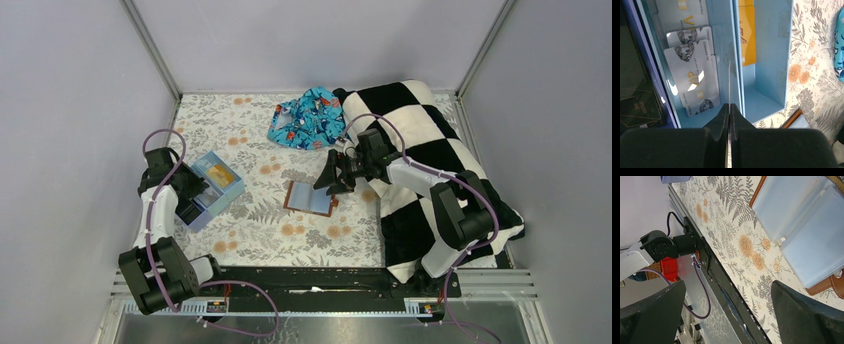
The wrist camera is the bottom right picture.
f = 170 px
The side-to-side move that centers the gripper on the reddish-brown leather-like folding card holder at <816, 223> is 9 cm to the right.
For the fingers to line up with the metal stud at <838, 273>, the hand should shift 11 cm to the right.
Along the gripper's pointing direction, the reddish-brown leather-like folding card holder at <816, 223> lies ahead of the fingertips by 6 cm.
